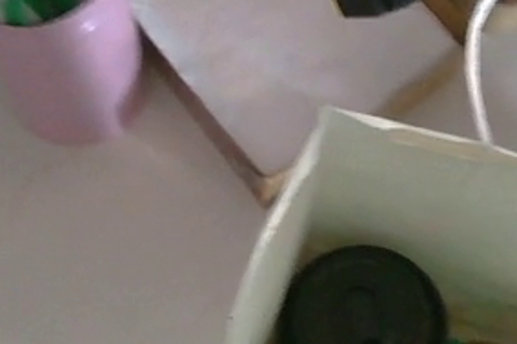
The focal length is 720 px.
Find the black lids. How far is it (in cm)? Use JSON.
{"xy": [361, 317], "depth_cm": 36.1}
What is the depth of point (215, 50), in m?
0.566
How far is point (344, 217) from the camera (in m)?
0.374
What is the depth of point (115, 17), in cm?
46.9
